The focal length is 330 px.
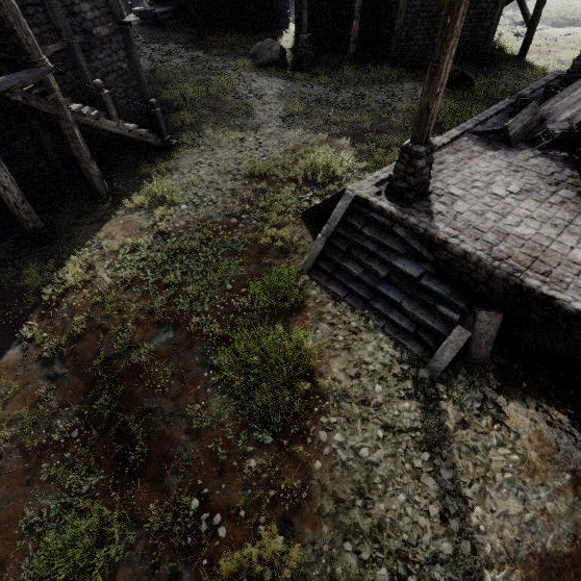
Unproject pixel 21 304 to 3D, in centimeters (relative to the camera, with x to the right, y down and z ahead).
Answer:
(-679, 34, 819)

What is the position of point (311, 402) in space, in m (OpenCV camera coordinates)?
(0.38, 2.06, 6.25)

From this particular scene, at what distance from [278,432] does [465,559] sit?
3.10 m

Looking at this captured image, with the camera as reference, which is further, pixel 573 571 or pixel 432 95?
pixel 432 95

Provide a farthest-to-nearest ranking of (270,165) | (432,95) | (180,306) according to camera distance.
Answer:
(270,165) → (180,306) → (432,95)

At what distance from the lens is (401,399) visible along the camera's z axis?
6.27 m

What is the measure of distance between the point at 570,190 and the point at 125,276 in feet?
35.9

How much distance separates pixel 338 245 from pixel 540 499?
5678 mm

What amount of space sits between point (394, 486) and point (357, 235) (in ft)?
16.5

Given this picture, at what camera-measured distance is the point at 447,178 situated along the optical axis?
8326 millimetres

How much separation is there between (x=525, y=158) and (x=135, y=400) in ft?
36.1

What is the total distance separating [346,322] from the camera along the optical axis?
24.3 ft

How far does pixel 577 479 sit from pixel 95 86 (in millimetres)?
14294

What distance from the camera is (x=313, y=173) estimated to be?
11.2 metres

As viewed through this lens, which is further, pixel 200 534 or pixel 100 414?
pixel 100 414

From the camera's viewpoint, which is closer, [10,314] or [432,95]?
[432,95]

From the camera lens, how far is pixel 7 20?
722cm

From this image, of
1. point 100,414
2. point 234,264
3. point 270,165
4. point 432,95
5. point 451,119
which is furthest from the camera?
point 451,119

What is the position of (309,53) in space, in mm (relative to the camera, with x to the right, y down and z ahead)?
(1064, -13447, 18445)

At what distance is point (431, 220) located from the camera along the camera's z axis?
23.8ft

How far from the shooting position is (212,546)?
501 cm

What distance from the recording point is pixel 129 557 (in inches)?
207

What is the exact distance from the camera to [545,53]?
19651 millimetres
